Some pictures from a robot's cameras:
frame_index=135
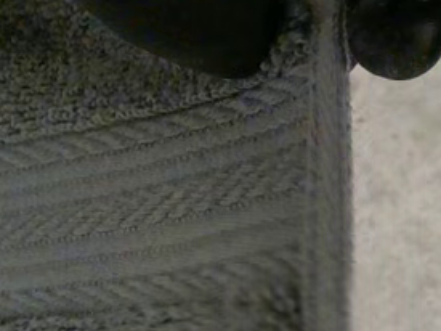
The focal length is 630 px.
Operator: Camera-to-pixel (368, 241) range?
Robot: around 651 mm
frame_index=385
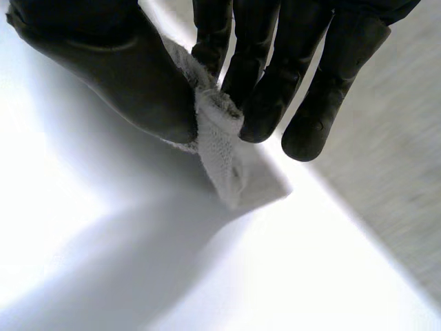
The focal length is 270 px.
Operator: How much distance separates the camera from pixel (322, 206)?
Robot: around 506 mm
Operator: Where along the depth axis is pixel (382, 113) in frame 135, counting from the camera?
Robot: around 644 mm
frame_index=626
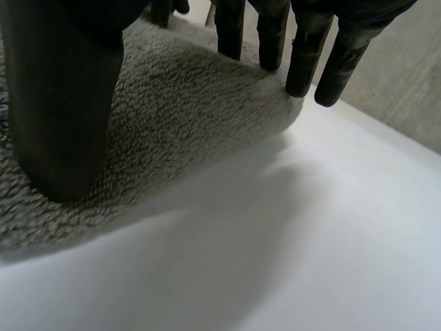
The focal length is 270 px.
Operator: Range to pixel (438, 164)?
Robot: around 434 mm
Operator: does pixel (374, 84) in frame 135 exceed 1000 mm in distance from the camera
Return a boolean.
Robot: false
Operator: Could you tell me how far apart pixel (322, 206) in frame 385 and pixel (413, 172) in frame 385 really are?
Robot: around 165 mm
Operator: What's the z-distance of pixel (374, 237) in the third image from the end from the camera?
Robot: around 649 mm
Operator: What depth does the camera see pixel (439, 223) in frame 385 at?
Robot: around 463 mm
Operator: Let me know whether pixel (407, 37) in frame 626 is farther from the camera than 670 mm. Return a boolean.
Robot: false
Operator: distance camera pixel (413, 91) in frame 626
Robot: around 487 mm
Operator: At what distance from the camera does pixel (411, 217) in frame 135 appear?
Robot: around 632 mm
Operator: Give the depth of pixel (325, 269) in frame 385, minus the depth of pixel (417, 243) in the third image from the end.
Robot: -210 mm
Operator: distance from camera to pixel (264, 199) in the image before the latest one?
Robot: around 444 mm
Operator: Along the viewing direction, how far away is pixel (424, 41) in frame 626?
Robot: around 467 mm
